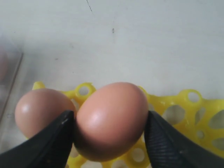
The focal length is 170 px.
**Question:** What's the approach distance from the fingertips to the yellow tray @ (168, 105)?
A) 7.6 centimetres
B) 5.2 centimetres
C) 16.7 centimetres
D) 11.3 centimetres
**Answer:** B

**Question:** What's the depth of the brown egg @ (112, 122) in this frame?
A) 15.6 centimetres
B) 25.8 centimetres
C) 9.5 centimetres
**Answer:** C

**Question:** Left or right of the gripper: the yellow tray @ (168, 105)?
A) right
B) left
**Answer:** A

